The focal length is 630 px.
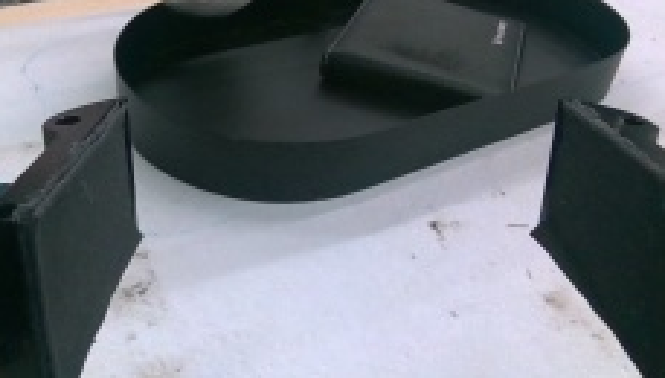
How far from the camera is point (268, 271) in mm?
230

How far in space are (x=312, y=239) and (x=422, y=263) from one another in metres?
0.042

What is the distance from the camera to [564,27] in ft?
1.325

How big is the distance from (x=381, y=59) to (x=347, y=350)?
166 mm

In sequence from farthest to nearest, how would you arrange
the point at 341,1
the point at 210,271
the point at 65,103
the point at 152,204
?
the point at 341,1 → the point at 65,103 → the point at 152,204 → the point at 210,271

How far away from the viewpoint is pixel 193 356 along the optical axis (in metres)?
0.200

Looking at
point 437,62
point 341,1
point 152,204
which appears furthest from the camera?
point 341,1

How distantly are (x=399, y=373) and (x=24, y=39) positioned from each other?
27.9 centimetres

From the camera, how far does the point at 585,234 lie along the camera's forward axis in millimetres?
101

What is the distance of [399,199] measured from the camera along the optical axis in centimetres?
27.0

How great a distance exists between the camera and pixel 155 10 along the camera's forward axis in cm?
31.8

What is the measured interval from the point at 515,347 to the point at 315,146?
0.099 metres

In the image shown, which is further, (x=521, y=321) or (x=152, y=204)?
(x=152, y=204)

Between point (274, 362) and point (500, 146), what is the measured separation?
16.3cm

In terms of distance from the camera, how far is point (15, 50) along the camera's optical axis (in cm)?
33.2

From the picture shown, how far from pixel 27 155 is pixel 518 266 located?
0.208 meters

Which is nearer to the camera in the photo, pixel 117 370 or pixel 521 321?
pixel 117 370

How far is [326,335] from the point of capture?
0.696 ft

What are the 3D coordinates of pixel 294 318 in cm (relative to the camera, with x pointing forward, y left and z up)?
(21.6, 1.3, -4.3)

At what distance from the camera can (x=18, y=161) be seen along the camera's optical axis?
261 millimetres

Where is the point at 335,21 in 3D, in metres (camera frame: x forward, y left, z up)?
(0.389, -0.001, 0.105)

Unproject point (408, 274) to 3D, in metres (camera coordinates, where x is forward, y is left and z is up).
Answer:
(0.238, -0.027, -0.031)

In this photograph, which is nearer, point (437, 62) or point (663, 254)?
point (663, 254)
